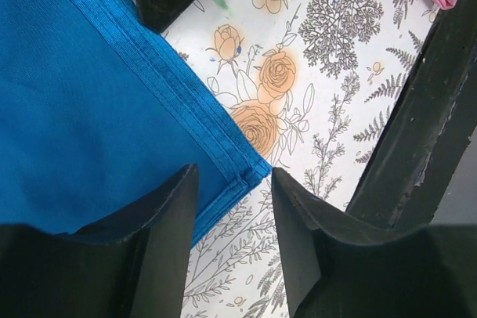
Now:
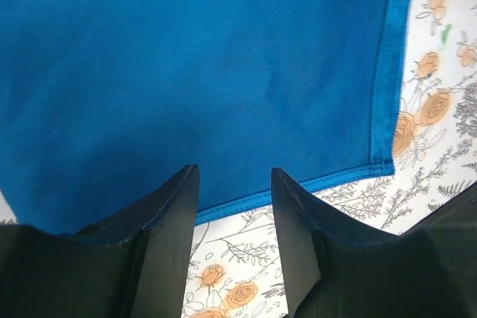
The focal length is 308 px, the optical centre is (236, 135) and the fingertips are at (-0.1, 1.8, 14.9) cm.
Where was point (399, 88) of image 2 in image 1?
[204, 94]
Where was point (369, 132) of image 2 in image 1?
[204, 153]
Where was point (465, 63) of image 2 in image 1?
[275, 9]
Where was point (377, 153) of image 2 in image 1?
[228, 168]
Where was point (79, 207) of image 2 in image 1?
out of view
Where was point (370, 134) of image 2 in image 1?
[206, 154]
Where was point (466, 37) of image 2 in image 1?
out of view
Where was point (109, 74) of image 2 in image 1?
out of view
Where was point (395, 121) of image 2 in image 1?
[231, 122]
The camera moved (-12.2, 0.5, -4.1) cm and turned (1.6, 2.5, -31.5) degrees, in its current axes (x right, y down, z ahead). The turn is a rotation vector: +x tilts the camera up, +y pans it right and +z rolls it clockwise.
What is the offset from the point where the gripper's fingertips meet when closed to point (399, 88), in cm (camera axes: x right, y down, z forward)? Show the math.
In image 1: (204, 94)
Lens distortion: small
Without the rotation = (204, 94) rotated by (-1.6, -2.5, 31.5) degrees = (215, 88)
Parallax in x = 215 - 399 = -184 px
Pixels from centre = 215 - 236 = -21 px
Depth = (focal length × move right - pixels from centre × move ahead) / parallax = (308 × (-12.2) - (-21) × (-4.1)) / (-184) = (-3757.6 - 86.1) / (-184) = -3843.7 / (-184) = 20.9 cm
Right of the camera = (x - centre x) × depth / focal length = (399 - 236) × 20.9 / 308 = 11.1 cm
Down from the camera = (y - centre y) × depth / focal length = (88 - 135) × 20.9 / 308 = -3.2 cm
From the fingertips = (right, down, depth) - fingertips = (11.1, -3.2, 20.9) - (-0.1, 1.8, 14.9) = (11.2, -5.0, 6.0) cm
Between the fingers? no
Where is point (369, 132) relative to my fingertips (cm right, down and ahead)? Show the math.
In image 1: (204, 153)
Lens distortion: small
Without the rotation = (204, 153) rotated by (-1.6, -2.5, 31.5) degrees = (184, 138)
Parallax in x = 184 - 369 = -185 px
Pixels from centre = 184 - 236 = -52 px
Depth = (focal length × move right - pixels from centre × move ahead) / parallax = (308 × (-12.2) - (-52) × (-4.1)) / (-185) = (-3757.6 - 213.2) / (-185) = -3970.8 / (-185) = 21.5 cm
Right of the camera = (x - centre x) × depth / focal length = (369 - 236) × 21.5 / 308 = 9.3 cm
Down from the camera = (y - centre y) × depth / focal length = (132 - 135) × 21.5 / 308 = -0.2 cm
From the fingertips = (right, down, depth) - fingertips = (9.3, -0.2, 21.5) - (-0.1, 1.8, 14.9) = (9.4, -2.0, 6.6) cm
Between the fingers? no
